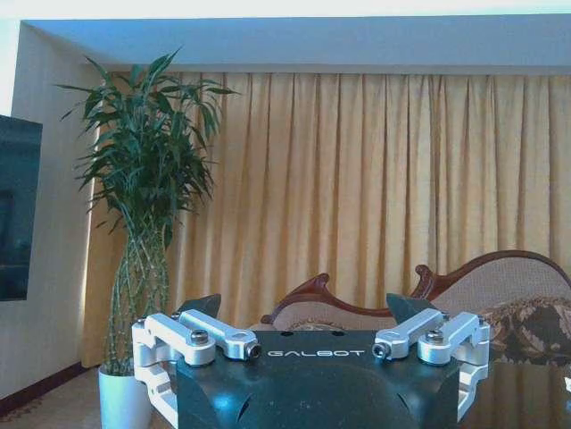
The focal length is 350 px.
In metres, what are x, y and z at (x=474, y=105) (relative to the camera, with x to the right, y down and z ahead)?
(1.376, -0.835, 2.564)

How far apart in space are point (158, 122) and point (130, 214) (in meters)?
0.524

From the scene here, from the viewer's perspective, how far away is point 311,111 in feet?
8.637

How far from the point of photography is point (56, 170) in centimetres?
234.2

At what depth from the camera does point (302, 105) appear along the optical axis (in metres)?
2.643

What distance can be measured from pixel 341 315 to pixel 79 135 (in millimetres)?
2062

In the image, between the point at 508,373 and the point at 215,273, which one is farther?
the point at 215,273

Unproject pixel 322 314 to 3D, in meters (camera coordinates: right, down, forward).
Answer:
(0.193, 0.520, 1.912)

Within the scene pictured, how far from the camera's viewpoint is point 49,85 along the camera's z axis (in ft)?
7.387

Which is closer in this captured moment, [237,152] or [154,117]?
[154,117]

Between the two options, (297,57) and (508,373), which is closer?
(508,373)

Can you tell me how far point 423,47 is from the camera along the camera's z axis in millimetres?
2132

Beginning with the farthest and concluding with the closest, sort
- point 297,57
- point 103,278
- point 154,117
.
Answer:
point 103,278 → point 297,57 → point 154,117

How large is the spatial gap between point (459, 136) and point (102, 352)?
3.041 metres

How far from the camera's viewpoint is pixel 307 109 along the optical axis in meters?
2.637

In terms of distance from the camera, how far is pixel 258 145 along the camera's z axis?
2647 millimetres

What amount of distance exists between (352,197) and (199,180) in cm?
109.2

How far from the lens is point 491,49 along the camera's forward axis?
6.921ft

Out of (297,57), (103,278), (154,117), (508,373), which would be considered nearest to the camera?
(508,373)

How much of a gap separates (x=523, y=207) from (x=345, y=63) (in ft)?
5.303

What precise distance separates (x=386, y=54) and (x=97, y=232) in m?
2.422

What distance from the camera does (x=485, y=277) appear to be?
1.900 m

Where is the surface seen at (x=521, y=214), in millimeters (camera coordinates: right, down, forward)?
(1669, -32, 2478)
